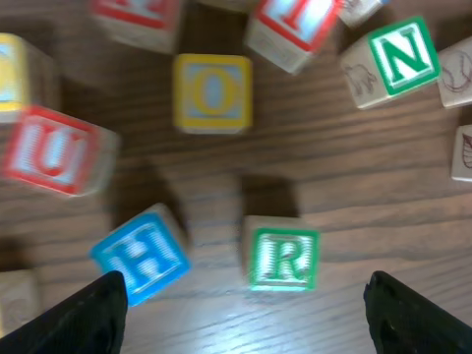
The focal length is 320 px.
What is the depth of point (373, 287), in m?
0.089
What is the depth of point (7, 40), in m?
0.121
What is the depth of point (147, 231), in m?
0.131
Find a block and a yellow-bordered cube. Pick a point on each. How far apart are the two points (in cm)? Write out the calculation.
Block: pixel (140, 251), depth ~ 13.1 cm
Yellow-bordered cube: pixel (212, 77), depth ~ 13.2 cm
Offset across the image ~ 7.8 cm
Depth offset = 13.2 - 13.1 = 0.1 cm
Distance = sqrt(offset across the image**2 + depth offset**2) = sqrt(7.8**2 + 0.1**2) = 7.8 cm
